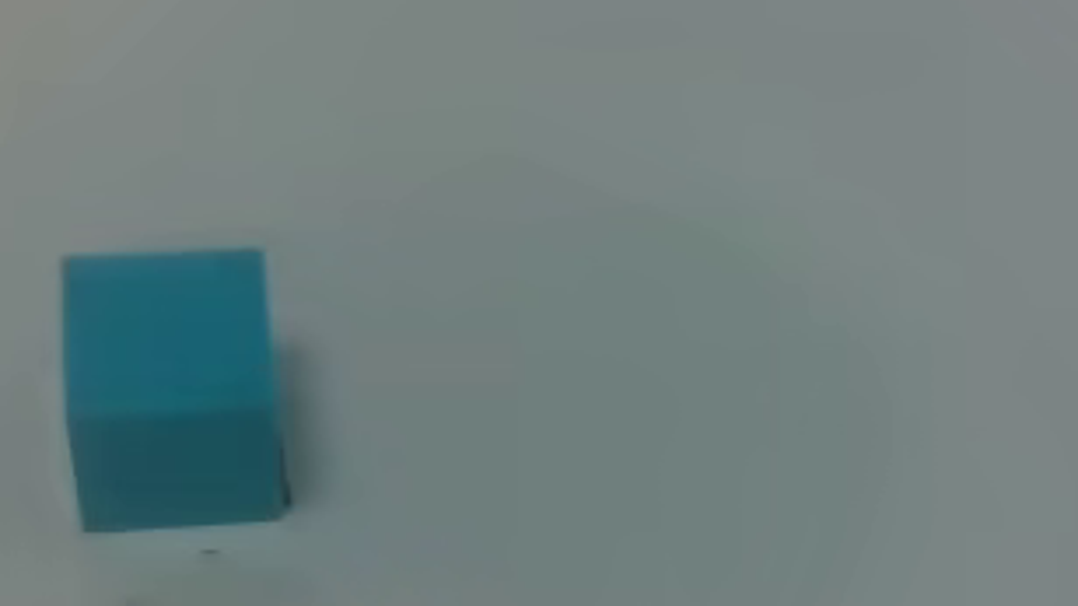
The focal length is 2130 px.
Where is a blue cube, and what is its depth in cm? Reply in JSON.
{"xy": [173, 369], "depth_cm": 41.5}
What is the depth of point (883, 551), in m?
0.45
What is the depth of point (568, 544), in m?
0.45
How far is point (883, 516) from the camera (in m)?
0.46
